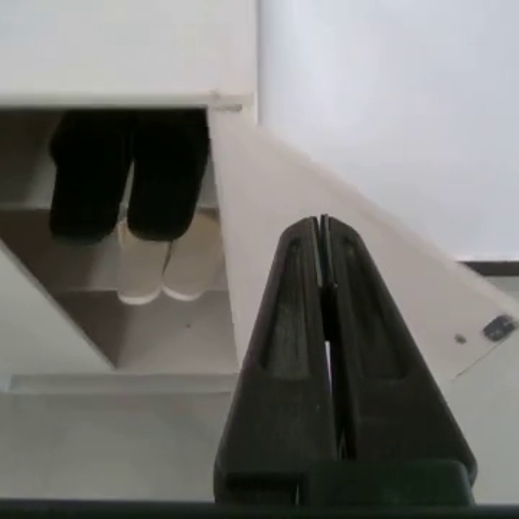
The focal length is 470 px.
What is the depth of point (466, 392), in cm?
109.7
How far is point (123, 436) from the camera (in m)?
1.045
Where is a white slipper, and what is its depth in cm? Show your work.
Pixel: (142, 254)
Edge pixels: (118, 262), (165, 262)
Apparent size = 165 - 118 = 47 px
Real size ~ 7.5 cm
Depth = focal length * real size / apparent size = 470 * 7.5 / 47 = 75.0 cm
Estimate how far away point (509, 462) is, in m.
1.044
